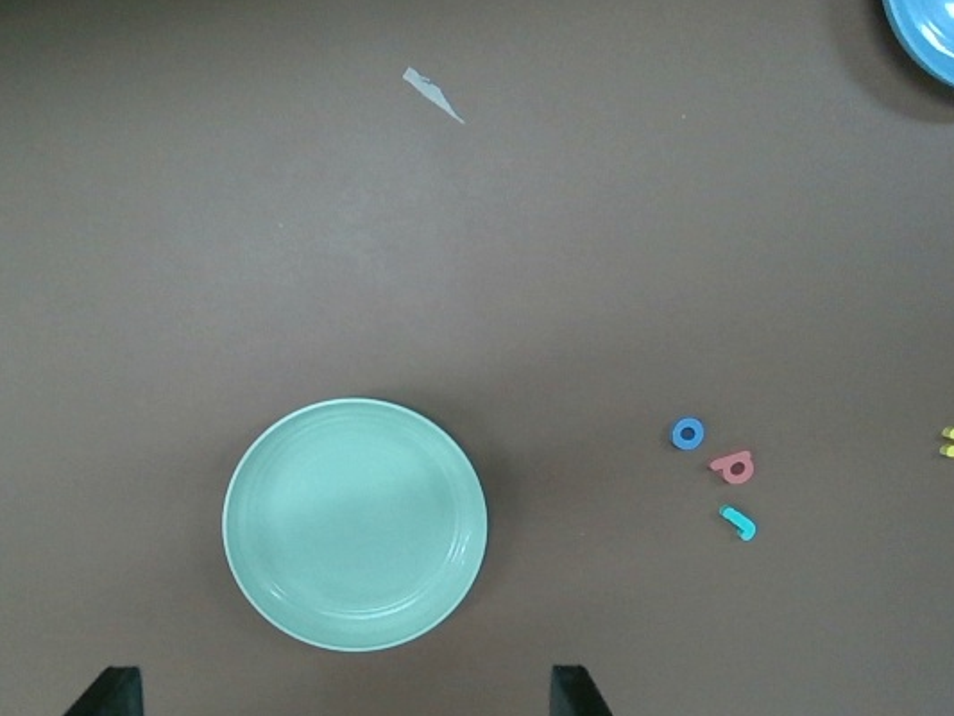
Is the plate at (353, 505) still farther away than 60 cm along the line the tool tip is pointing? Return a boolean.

false

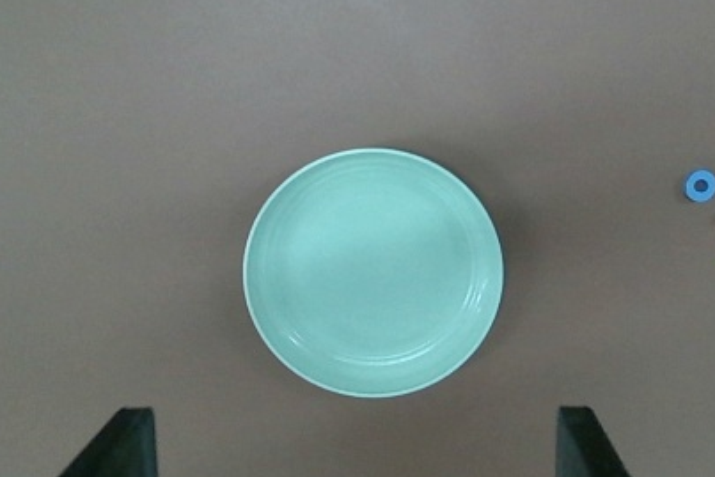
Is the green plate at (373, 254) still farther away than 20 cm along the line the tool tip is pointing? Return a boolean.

true

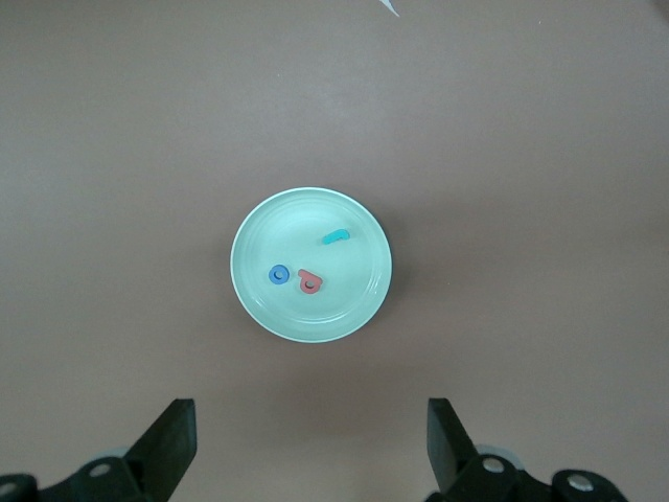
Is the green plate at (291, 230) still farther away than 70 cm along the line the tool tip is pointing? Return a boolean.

false

